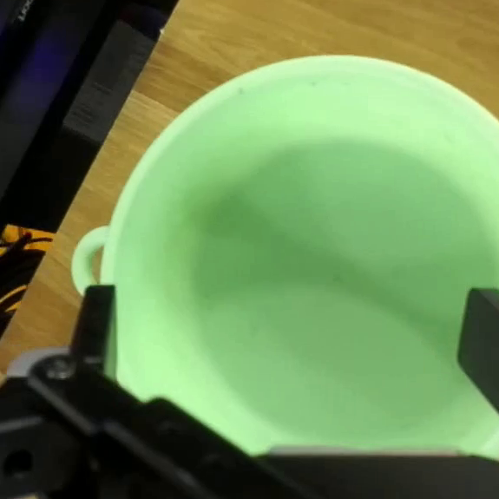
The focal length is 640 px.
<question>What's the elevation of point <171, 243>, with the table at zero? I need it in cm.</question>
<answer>Its height is 2.6 cm.</answer>
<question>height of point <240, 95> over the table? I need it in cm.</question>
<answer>Its height is 5.2 cm.</answer>
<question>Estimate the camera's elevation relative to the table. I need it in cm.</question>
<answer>It's 26.1 cm up.</answer>
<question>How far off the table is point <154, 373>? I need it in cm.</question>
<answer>Its height is 3.9 cm.</answer>
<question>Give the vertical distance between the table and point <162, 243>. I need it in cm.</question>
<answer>Its height is 3.1 cm.</answer>
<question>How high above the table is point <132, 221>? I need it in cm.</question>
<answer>Its height is 5.0 cm.</answer>
